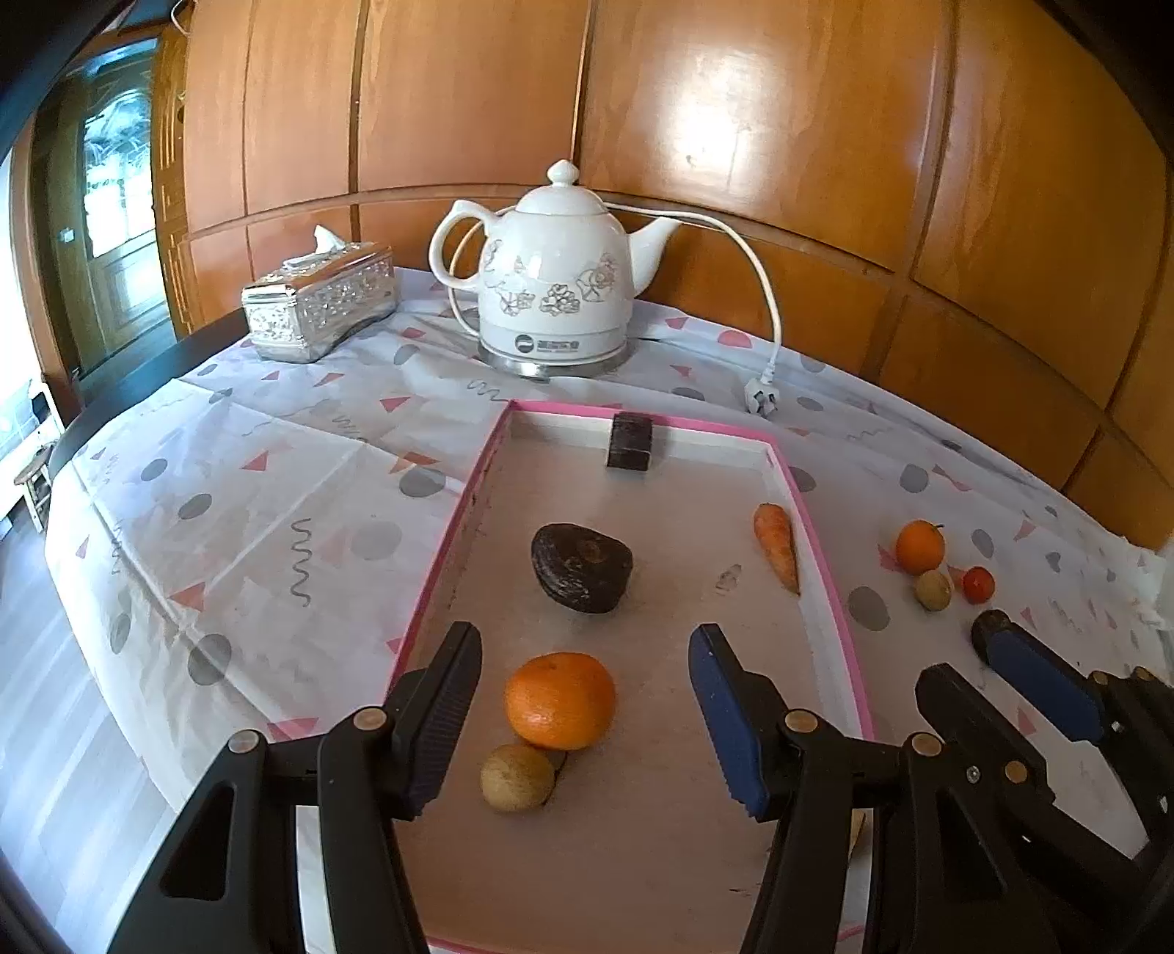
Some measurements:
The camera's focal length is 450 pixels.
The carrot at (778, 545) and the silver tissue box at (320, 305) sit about 47 cm from each other.
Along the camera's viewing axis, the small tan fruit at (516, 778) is 13 cm out.
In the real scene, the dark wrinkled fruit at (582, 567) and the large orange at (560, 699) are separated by 7 cm, point to point.
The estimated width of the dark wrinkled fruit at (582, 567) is 5 cm.
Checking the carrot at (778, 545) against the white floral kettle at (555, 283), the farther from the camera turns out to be the white floral kettle.
